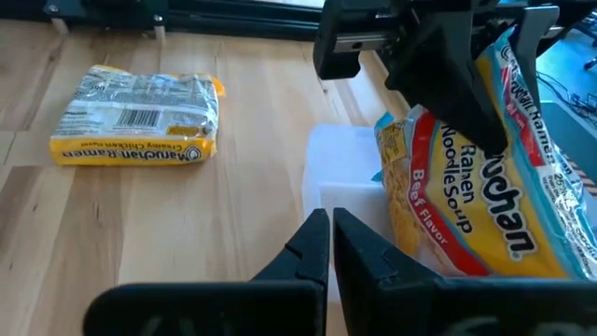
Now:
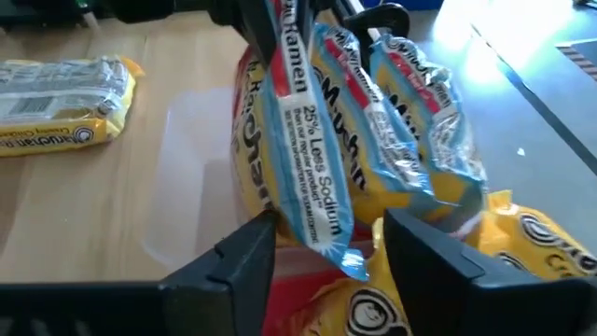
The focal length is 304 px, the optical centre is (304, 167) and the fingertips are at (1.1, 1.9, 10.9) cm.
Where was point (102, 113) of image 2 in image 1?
[205, 133]
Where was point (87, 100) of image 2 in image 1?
[193, 119]
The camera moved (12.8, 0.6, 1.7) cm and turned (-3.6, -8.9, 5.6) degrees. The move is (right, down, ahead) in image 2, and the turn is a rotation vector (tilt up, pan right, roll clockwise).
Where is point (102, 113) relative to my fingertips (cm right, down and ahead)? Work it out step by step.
Same point in image 1: (205, 133)
Lens distortion: small
With the camera's turn undone = (205, 133) rotated by (3.6, 8.9, -5.6) degrees = (251, 122)
Parallax in x = 251 - 102 = 149 px
Pixels from centre = 251 - 304 = -53 px
Depth = (focal length * move right - pixels from centre * move ahead) / parallax = (304 * 12.8 - (-53) * 1.7) / 149 = (3891.2 - (-90.1)) / 149 = 3981.3 / 149 = 26.7 cm
Right of the camera: about -18.0 cm
Down from the camera: about -4.8 cm
From the fingertips = (right, down, depth) - fingertips = (-18.0, -4.8, 26.7) - (1.1, 1.9, 10.9) = (-19.1, -6.7, 15.8) cm
If I closed now, would that point be between the fingertips? no
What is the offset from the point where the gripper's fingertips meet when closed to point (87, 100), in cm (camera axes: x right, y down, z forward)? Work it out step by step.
Same point in image 1: (193, 119)
Lens distortion: small
With the camera's turn undone = (193, 119) rotated by (3.6, 8.9, -5.6) degrees = (238, 110)
Parallax in x = 238 - 87 = 151 px
Pixels from centre = 238 - 304 = -66 px
Depth = (focal length * move right - pixels from centre * move ahead) / parallax = (304 * 12.8 - (-66) * 1.7) / 151 = (3891.2 - (-112.2)) / 151 = 4003.4 / 151 = 26.5 cm
Right of the camera: about -19.2 cm
Down from the camera: about -6.0 cm
From the fingertips = (right, down, depth) - fingertips = (-19.2, -6.0, 26.5) - (1.1, 1.9, 10.9) = (-20.3, -7.9, 15.6) cm
If I closed now, would that point be between the fingertips? no
